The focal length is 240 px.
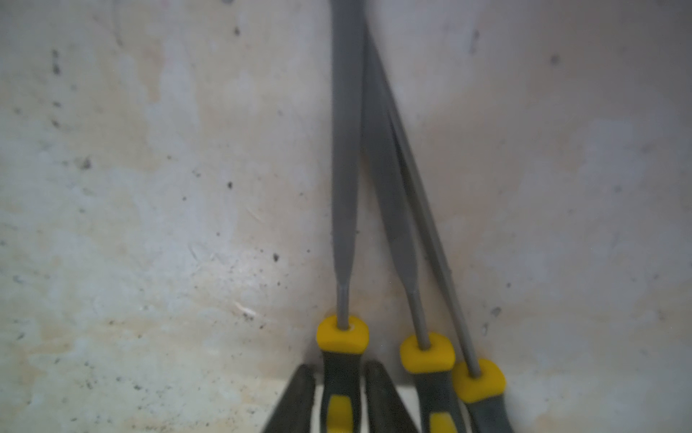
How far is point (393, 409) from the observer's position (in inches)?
2.55

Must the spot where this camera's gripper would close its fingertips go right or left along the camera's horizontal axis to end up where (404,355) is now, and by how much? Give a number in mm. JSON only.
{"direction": "right", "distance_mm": 21}

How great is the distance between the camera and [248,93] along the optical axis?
0.062 metres

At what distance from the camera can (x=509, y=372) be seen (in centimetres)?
8.9

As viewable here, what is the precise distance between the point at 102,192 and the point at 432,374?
115 millimetres

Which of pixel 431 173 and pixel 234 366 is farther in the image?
pixel 234 366

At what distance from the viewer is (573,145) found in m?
0.063

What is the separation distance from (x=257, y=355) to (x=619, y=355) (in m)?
0.130

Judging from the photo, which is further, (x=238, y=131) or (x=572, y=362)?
(x=572, y=362)

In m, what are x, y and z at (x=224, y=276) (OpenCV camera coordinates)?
(-0.039, 0.016, 0.080)

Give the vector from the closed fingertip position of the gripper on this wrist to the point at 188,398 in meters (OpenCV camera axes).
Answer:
(-0.064, 0.017, 0.006)

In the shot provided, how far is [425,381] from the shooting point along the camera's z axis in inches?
3.11

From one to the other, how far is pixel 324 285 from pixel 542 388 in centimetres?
9.1

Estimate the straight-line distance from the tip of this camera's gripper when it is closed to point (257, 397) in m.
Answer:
0.038

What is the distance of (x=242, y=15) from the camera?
57 millimetres

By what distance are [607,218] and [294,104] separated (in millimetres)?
92

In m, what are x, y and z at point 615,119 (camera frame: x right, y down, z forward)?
(0.069, -0.025, 0.061)

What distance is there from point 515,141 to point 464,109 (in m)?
0.016

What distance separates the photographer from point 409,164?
0.065 m

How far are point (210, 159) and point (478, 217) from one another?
7.8 cm

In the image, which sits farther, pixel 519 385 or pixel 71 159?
pixel 519 385

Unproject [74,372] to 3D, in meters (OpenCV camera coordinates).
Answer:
(-0.109, 0.056, 0.099)

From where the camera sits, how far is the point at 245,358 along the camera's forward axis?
92 millimetres

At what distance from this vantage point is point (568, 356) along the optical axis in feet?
0.282
